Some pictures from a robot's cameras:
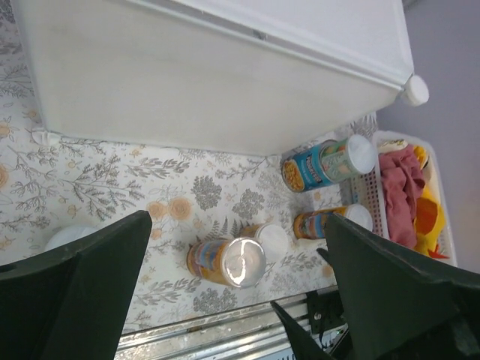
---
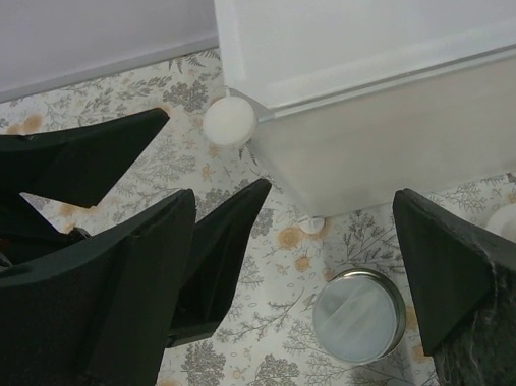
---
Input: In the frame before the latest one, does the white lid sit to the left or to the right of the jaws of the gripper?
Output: right
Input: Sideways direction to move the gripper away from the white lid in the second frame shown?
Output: left
